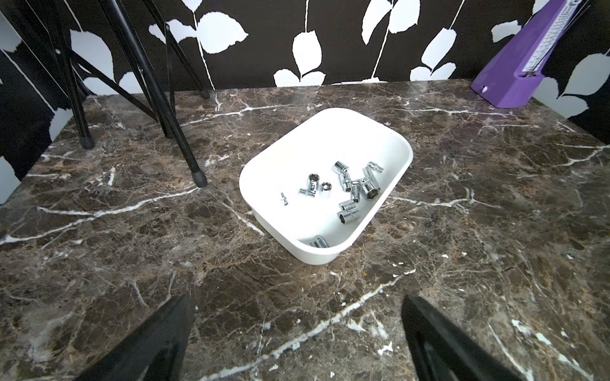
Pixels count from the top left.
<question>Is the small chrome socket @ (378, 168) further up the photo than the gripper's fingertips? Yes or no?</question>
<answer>Yes.</answer>
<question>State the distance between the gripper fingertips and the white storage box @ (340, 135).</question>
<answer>Roughly 33.7cm.</answer>
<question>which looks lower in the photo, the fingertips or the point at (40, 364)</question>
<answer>In the photo, the point at (40, 364) appears lower than the fingertips.</answer>
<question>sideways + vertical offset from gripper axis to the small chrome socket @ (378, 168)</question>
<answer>You'd move 13.5cm to the right and 5.5cm down.</answer>
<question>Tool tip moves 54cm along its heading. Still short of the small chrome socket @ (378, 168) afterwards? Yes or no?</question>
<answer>no</answer>
